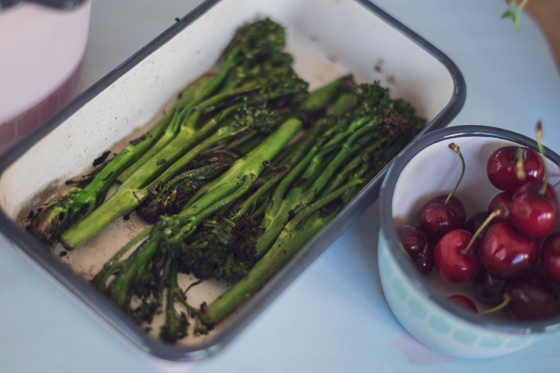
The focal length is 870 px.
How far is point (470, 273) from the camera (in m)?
0.43
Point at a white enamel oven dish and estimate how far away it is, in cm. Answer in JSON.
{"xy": [168, 71], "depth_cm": 50.0}
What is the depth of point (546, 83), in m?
0.57
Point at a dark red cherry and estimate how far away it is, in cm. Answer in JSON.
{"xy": [534, 210], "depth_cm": 40.5}
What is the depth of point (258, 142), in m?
0.50
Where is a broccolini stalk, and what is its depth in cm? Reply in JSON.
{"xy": [139, 188], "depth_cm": 46.4}
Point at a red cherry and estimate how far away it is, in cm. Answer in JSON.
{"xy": [443, 209], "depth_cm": 44.2}
